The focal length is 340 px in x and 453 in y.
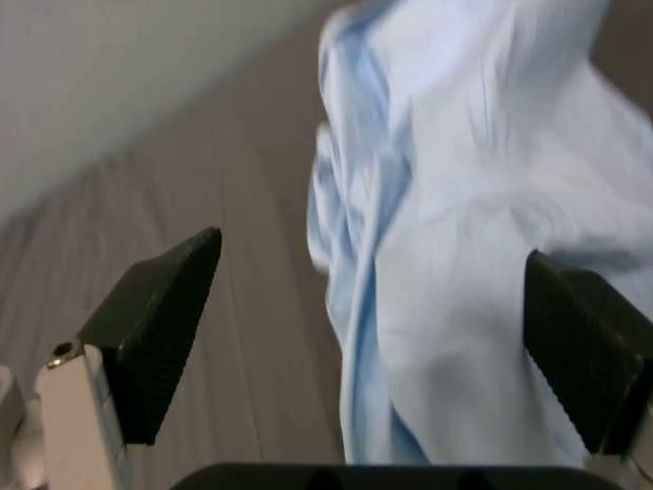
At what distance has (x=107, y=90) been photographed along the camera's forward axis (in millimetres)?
554

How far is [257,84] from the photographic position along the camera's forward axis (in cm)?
55.4

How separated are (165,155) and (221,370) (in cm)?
34.2

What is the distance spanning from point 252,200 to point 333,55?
0.184 meters

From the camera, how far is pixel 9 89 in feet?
1.679

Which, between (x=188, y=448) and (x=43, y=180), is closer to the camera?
(x=188, y=448)

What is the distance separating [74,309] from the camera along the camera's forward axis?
475mm

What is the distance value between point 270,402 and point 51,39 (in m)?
0.512

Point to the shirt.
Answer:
(484, 199)

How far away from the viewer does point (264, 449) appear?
0.309m

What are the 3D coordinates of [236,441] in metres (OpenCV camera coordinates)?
(-0.085, 0.138, 0.319)

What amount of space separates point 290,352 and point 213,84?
427 mm

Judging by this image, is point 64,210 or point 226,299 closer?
point 226,299

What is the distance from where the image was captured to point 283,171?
0.444 m

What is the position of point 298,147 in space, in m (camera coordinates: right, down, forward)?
(-0.038, -0.097, 0.452)

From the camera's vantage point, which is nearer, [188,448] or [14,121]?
[188,448]

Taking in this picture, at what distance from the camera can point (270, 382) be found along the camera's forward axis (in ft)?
1.091

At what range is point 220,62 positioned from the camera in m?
0.583
